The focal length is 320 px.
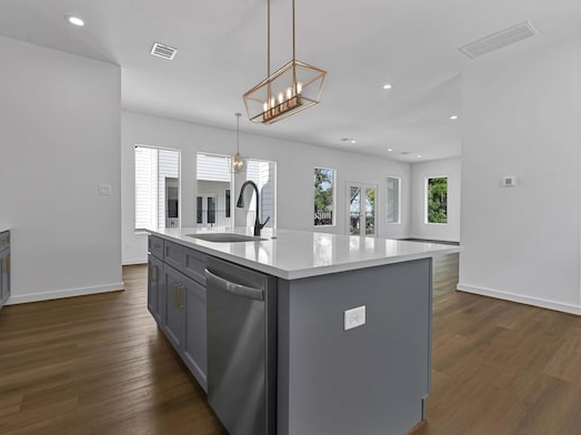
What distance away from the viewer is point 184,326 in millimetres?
2015

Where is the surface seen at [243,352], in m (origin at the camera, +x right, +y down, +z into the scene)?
(-0.19, 0.55, 1.28)

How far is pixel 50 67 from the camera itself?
372 centimetres

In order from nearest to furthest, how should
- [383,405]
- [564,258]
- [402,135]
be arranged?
[383,405], [564,258], [402,135]

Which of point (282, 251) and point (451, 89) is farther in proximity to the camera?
point (451, 89)

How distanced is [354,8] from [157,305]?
3.09 meters

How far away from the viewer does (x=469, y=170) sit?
386cm

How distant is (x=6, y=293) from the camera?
3.35 meters

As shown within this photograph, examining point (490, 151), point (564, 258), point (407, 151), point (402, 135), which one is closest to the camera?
point (564, 258)

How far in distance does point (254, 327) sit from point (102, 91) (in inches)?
160

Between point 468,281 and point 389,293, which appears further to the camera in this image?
point 468,281

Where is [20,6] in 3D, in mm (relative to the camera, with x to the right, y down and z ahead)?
(-2403, -1889, 2969)

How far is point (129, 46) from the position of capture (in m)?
3.56

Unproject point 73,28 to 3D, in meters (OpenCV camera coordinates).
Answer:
(-2.14, -1.88, 3.27)

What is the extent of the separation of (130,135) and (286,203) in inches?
144

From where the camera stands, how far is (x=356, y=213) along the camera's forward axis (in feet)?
32.0

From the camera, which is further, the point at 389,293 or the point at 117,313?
the point at 117,313

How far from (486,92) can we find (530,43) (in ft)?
2.01

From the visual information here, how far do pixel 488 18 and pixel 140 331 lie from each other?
166 inches

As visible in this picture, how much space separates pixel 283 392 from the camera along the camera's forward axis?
1.11 metres

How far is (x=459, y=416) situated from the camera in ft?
5.15

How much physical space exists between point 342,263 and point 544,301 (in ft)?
11.0

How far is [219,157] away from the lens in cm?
705
